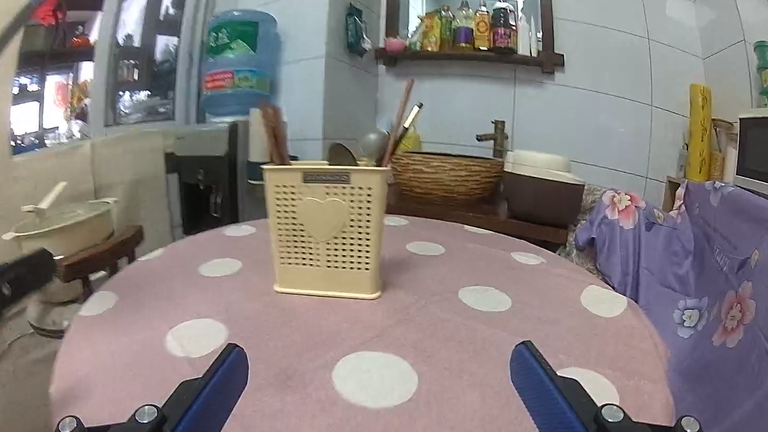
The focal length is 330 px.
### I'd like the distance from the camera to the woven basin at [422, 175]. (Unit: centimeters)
Maybe 93.3 centimeters.

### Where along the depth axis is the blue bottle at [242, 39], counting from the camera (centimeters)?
Depth: 84.2 centimeters.

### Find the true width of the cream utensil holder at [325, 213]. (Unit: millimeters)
It's about 131 millimeters across.

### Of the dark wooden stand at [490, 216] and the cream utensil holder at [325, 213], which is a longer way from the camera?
Probably the dark wooden stand.

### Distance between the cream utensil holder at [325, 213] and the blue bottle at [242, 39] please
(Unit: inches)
Somewhere around 35.8 inches.

